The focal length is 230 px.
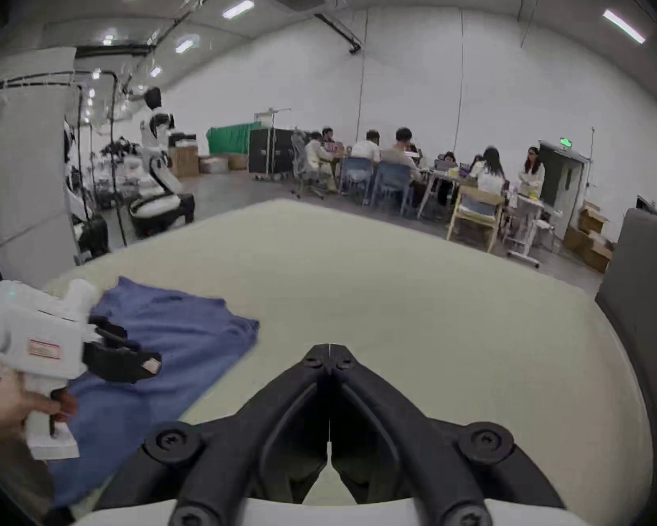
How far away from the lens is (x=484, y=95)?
345.6 centimetres

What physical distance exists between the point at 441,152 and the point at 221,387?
19.235ft

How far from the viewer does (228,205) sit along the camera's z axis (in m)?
3.24

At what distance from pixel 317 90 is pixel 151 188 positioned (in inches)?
215.09

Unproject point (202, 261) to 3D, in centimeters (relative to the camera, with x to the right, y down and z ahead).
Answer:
(-41.2, -0.3, 67.8)

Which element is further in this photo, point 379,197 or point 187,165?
point 187,165

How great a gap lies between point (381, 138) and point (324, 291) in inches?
227.94

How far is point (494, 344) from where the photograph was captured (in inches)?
17.15

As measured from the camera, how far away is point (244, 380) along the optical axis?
1.114ft

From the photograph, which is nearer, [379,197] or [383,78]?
[379,197]

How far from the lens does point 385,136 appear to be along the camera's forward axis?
5112 mm

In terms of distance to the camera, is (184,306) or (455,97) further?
(455,97)

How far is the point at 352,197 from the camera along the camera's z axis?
13.359 ft

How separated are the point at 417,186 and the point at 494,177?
3.897ft

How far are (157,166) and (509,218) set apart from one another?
4760 millimetres

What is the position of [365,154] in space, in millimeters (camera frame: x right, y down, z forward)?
(528, -1520, 2949)

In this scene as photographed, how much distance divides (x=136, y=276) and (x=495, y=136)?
618.7 centimetres

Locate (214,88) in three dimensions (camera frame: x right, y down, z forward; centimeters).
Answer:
(-487.9, -736.4, 699.4)

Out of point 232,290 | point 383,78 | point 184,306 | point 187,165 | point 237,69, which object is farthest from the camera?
point 237,69

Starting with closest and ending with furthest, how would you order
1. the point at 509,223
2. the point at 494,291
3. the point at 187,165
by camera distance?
the point at 494,291 < the point at 509,223 < the point at 187,165

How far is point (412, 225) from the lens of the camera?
2.95 meters

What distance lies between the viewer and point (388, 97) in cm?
463.6

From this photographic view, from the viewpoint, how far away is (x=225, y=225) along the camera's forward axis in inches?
38.84
